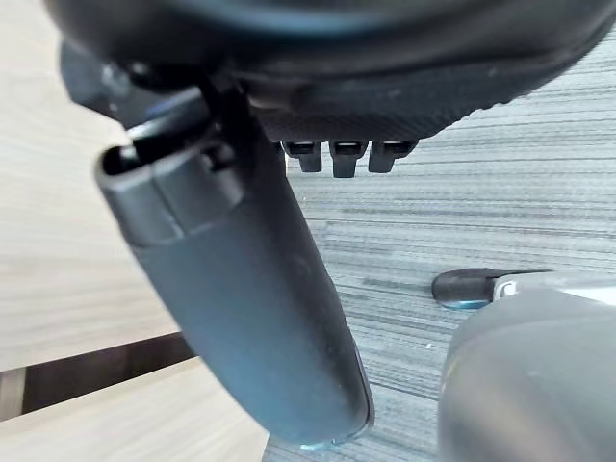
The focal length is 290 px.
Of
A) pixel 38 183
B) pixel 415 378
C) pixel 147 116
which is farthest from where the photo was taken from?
pixel 415 378

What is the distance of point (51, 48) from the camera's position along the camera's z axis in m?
0.256

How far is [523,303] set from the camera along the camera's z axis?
9.03 inches

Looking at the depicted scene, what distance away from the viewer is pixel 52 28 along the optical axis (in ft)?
0.832

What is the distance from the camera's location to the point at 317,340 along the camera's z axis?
64mm

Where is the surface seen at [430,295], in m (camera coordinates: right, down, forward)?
(0.222, 0.118, 0.553)

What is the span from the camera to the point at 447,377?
21.8 cm

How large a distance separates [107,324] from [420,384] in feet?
1.689

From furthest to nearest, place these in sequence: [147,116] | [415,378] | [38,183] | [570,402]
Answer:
[415,378] → [38,183] → [570,402] → [147,116]

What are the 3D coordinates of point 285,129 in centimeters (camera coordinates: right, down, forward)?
(-0.7, -2.5, 7.0)

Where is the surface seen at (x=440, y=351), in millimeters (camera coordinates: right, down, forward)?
(233, 218, 536)

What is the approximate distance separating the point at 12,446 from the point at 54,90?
13.37 inches

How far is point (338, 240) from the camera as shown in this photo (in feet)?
2.094

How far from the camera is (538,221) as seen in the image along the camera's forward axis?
50.0 cm

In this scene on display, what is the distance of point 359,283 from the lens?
60.9 cm

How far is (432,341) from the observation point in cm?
54.3

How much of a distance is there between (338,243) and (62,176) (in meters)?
0.472

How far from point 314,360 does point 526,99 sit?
0.662 meters

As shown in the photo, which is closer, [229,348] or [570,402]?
[229,348]

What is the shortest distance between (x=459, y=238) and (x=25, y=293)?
60.5 centimetres

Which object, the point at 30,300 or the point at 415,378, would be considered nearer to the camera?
the point at 30,300

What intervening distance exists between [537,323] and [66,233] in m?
0.398

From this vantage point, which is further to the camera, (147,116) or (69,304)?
(69,304)
